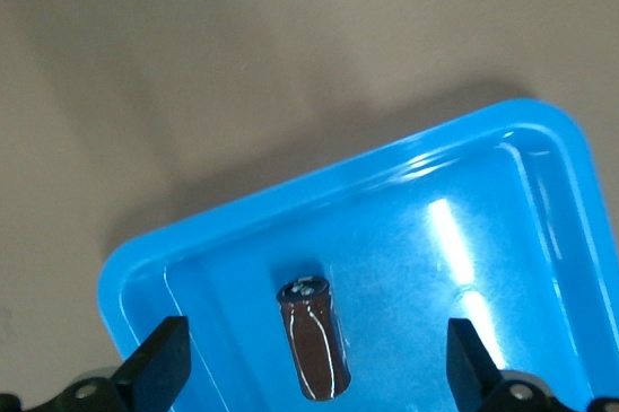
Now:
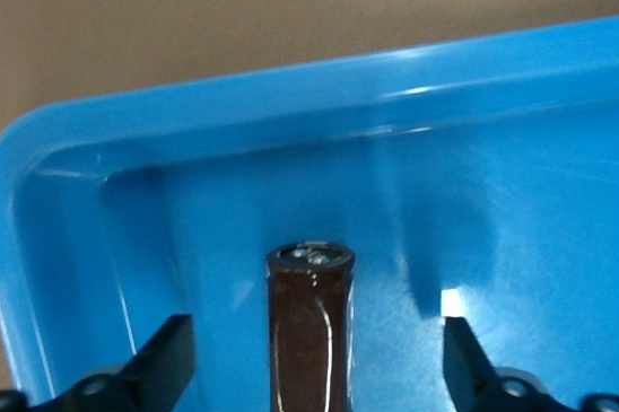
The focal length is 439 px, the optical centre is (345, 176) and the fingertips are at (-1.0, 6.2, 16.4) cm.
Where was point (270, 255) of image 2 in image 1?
[279, 294]
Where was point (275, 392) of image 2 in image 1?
[299, 372]
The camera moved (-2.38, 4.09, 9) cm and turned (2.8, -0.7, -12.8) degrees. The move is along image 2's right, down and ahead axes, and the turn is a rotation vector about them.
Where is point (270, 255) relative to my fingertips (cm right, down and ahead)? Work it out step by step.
Same point in image 1: (279, 294)
Lens distortion: small
With the camera's turn undone = (279, 294) rotated by (-2.8, 0.7, 12.8) degrees = (256, 300)
Shift in y = 300 − 255 = 45 px
Pixels from centre = 300 − 176 = 124 px
Depth = (focal length × move down − pixels from centre × move ahead) ÷ shift = (439 × 4.09 − 124 × 9) ÷ 45 = (1795.51 − 1116) ÷ 45 = 679.51 ÷ 45 = 15.1 cm
Right of the camera = (x − centre x) × depth ÷ focal length = (270 − 345) × 15.1 ÷ 439 = -2.6 cm
Down from the camera = (y − centre y) × depth ÷ focal length = (255 − 176) × 15.1 ÷ 439 = 2.7 cm
From the fingertips = (right, down, depth) − fingertips = (-2.6, 2.7, 15.1) − (-1.0, 6.2, 16.4) = (-1.6, -3.5, -1.3) cm
Would the fingertips close on that exact spot? no
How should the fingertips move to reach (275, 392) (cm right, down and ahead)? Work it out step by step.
Same point in image 1: (299, 372)
Lens distortion: small
With the camera's turn undone = (299, 372) rotated by (-2.8, 0.7, 12.8) degrees = (258, 383)
Shift in x = 258 − 275 = -17 px
Pixels from centre = 258 − 345 = -87 px
Depth = (focal length × move right − pixels from centre × move ahead) ÷ shift = (439 × (-2.38) − (-87) × 9) ÷ (-17) = (-1044.82 − (-783)) ÷ (-17) = -261.82 ÷ (-17) = 15.4 cm
Right of the camera = (x − centre x) × depth ÷ focal length = (275 − 345) × 15.4 ÷ 439 = -2.5 cm
Down from the camera = (y − centre y) × depth ÷ focal length = (392 − 176) × 15.4 ÷ 439 = 7.6 cm
From the fingertips = (right, down, depth) − fingertips = (-2.5, 7.6, 15.4) − (-1.0, 6.2, 16.4) = (-1.5, 1.4, -1.0) cm
Would the fingertips close on that exact spot? maybe
